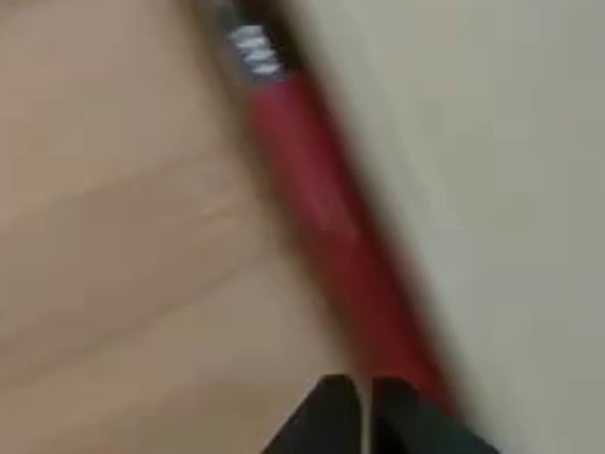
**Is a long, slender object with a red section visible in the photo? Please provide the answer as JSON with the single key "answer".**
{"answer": "yes"}

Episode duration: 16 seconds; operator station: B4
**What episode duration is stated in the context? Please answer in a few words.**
16 seconds

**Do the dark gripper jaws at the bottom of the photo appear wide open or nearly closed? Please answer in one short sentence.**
The gripper jaws appear nearly closed, with only a narrow gap between them.

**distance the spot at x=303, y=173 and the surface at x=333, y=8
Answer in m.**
0.031 metres

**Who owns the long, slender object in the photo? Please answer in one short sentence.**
The owner of the object cannot be determined from the photo.

